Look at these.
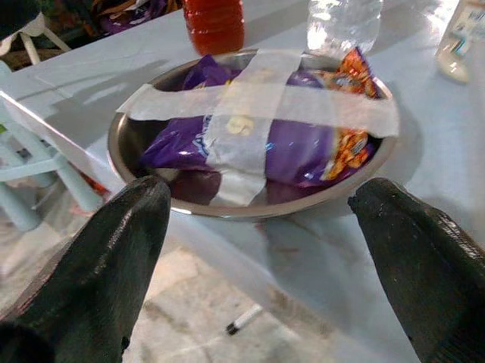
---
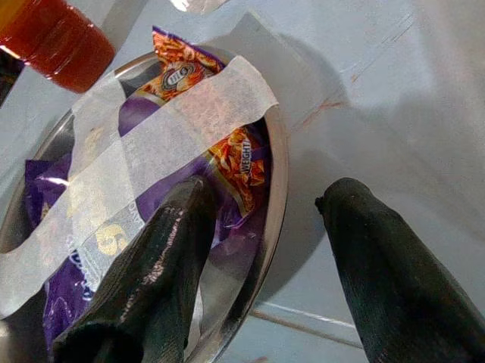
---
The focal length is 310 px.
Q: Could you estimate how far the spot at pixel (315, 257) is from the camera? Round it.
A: 4 in.
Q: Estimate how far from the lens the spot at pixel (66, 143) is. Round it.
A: 7 in.
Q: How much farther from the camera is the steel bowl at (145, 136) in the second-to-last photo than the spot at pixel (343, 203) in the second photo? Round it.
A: 4 in.
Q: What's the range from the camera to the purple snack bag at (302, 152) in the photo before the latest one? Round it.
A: 6 in.
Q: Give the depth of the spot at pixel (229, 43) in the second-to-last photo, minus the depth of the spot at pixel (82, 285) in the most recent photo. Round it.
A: 8 in.
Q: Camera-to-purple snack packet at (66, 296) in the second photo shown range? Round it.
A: 5 in.
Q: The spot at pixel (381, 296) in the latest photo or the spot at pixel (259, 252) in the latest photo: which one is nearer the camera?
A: The spot at pixel (381, 296) in the latest photo.
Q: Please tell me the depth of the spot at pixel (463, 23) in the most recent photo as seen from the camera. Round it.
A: 4 in.
